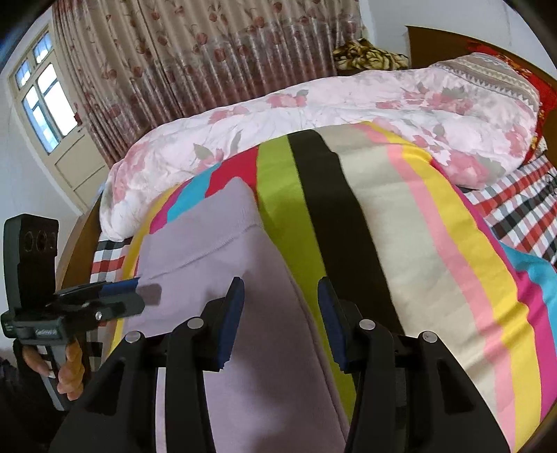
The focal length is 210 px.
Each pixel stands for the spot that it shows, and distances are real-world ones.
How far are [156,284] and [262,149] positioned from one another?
0.220 meters

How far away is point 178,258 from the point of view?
0.189 meters

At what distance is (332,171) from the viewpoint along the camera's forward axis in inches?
8.62

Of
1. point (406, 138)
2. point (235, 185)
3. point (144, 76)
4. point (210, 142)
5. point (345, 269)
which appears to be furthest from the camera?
point (144, 76)

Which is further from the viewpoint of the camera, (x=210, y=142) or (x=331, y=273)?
(x=210, y=142)

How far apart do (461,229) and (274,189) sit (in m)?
0.202

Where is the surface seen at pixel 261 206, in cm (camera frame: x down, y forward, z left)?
(-2.5, 21.4, 1.7)

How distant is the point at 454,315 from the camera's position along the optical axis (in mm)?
118

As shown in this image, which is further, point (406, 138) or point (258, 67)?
point (258, 67)

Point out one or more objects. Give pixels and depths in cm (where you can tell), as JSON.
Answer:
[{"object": "flowered curtain", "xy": [191, 52]}, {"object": "pink floral quilt", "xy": [313, 105]}, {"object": "striped blanket", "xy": [418, 244], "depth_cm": 16.2}, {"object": "pants", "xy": [216, 251], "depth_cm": 17.4}]

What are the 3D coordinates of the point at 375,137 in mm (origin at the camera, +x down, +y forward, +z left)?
(-124, 244, -128)

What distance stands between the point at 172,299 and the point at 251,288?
7.7cm

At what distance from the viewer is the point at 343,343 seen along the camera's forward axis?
7.3cm

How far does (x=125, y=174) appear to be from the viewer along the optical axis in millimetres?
564

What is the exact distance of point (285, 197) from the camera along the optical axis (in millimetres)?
211

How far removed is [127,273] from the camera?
23.5 centimetres

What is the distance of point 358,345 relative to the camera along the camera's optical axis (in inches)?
2.78

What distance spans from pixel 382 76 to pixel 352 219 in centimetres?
97.8
